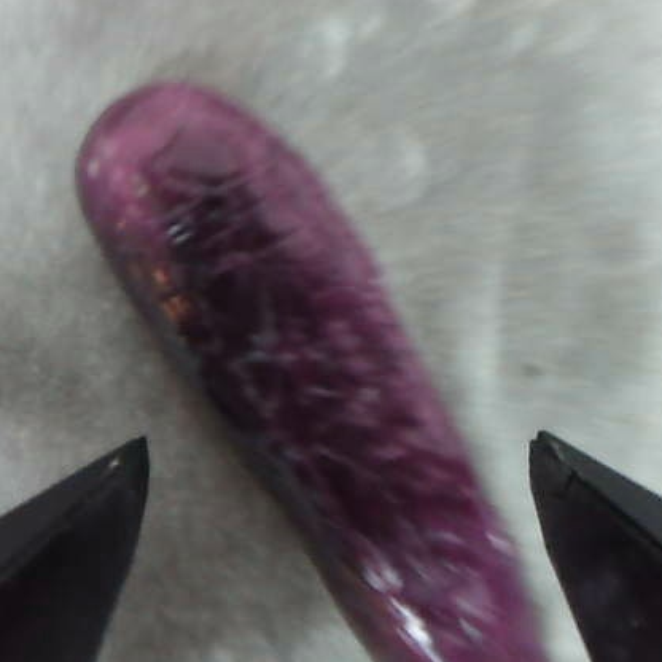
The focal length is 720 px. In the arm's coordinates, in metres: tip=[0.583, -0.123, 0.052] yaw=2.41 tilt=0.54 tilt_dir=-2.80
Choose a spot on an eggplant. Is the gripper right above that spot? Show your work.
Eggplant: pixel (298, 392)
Going straight down, the gripper lands at: (340, 459)
Offset right in the image ≈ -0.009 m
Offset up in the image ≈ 0.012 m
Image right, in the arm's axes = (cos(yaw), sin(yaw)) = (cos(2.41), sin(2.41)) = (-0.744, 0.668)
Image up, in the arm's axes = (-sin(yaw), cos(yaw)) = (-0.668, -0.744)
Move = offset right · image right + offset up · image up = -0.009 · (-0.744, 0.668) + 0.012 · (-0.668, -0.744) = (-0.001, -0.015) m
New position = tip + move = (0.583, -0.123) + (-0.001, -0.015) = (0.582, -0.138) m
Length of the move = √((-0.001)² + (-0.015)²) = 0.015 m
Lined up (within 0.02 m)? 0.015 < 0.02, so yes
